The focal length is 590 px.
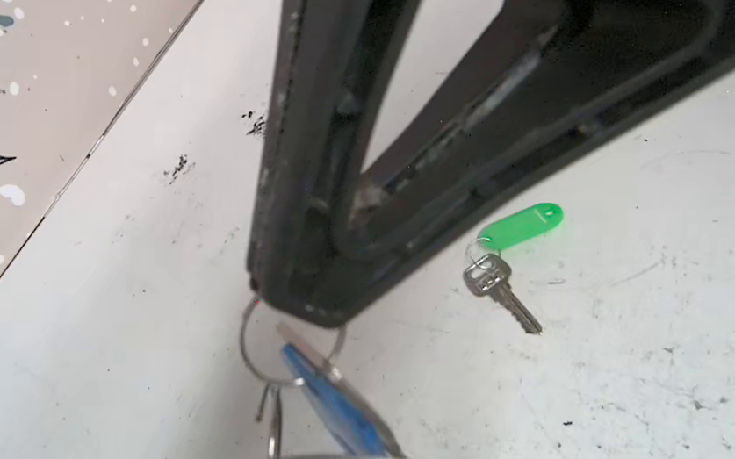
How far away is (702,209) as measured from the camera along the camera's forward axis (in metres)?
0.353

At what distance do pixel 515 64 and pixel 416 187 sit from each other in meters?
0.026

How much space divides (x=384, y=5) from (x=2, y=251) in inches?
24.62

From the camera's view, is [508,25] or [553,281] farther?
[553,281]

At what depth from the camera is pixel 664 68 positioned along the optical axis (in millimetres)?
84

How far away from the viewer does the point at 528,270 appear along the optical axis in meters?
0.363

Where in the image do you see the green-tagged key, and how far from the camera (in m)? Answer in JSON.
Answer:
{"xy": [504, 261], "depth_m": 0.372}

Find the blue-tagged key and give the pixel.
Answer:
(335, 405)

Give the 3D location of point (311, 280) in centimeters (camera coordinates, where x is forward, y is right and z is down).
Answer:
(8.7, -0.9, 0.7)

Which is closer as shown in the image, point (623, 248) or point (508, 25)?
point (508, 25)

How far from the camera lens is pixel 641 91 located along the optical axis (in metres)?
0.087

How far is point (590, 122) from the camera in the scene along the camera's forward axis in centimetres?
8.8

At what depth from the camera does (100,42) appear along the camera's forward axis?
633 mm

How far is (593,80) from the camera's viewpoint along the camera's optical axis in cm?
8.8

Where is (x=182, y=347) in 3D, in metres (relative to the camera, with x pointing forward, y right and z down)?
(0.411, -0.132, 0.077)

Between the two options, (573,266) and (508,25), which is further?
(573,266)

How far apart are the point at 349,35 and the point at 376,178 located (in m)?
0.032

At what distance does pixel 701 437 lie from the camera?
0.969ft

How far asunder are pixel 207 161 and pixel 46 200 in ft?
0.725
